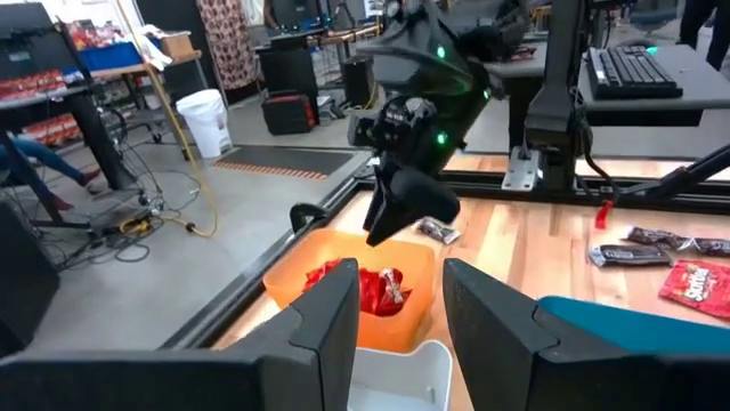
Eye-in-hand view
**Question:** How far in front of the tool tip does the orange tray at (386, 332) sit along the tool axis, ignoring sideways offset, in cm? Reply in plain English.
**Answer:** Counting only the direction the gripper points, the orange tray is ahead of the jaw tips by 20.7 cm.

